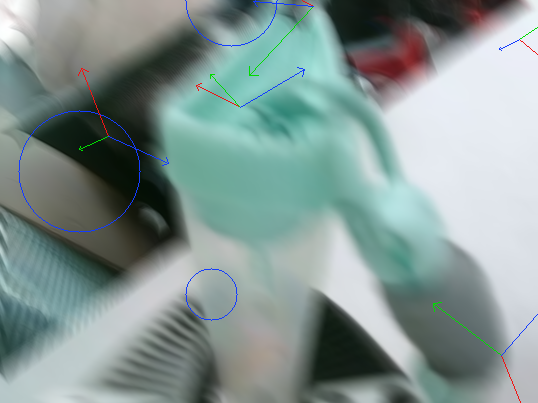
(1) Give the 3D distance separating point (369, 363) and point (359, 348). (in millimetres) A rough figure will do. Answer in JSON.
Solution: {"result_mm": 6}
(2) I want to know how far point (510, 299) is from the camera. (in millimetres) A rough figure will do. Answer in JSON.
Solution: {"result_mm": 246}
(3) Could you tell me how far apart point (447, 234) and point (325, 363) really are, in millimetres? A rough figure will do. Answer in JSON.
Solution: {"result_mm": 219}
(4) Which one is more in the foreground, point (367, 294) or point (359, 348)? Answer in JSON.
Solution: {"result": "point (359, 348)"}
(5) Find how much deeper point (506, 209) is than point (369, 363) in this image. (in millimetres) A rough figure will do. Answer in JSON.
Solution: {"result_mm": 173}
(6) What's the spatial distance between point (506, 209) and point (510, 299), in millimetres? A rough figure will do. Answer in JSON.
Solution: {"result_mm": 77}
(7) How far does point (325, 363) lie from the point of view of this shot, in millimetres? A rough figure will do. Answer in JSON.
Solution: {"result_mm": 123}
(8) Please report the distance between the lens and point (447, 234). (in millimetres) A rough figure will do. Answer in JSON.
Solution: {"result_mm": 302}
